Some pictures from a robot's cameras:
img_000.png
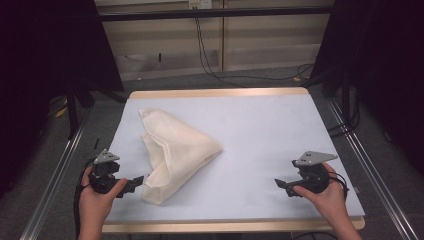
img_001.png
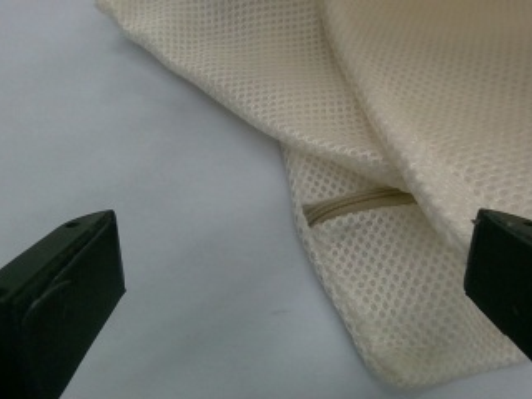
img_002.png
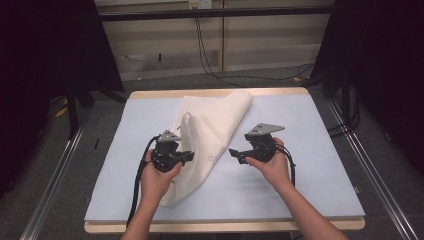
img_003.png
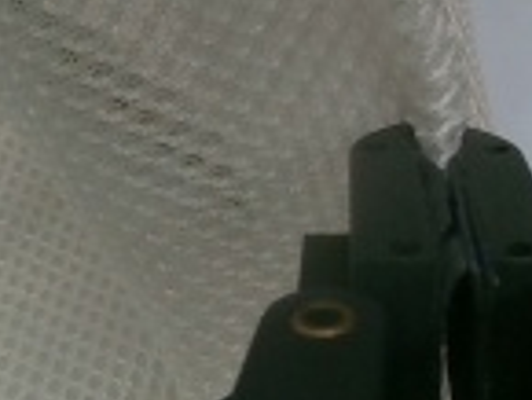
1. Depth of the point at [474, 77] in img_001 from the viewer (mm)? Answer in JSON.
{"estimate_mm": 180}
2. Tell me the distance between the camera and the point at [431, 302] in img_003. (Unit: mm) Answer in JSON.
{"estimate_mm": 78}
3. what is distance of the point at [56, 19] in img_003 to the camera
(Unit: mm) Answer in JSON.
{"estimate_mm": 117}
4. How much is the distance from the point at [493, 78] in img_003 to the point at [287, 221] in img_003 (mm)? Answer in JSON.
{"estimate_mm": 111}
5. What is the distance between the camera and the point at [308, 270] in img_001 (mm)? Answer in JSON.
{"estimate_mm": 164}
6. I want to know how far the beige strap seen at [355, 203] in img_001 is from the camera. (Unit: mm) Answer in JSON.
{"estimate_mm": 165}
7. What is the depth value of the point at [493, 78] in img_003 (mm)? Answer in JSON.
{"estimate_mm": 220}
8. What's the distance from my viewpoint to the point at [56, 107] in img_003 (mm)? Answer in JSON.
{"estimate_mm": 130}
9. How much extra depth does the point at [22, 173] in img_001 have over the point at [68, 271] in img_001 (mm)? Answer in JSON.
{"estimate_mm": 107}
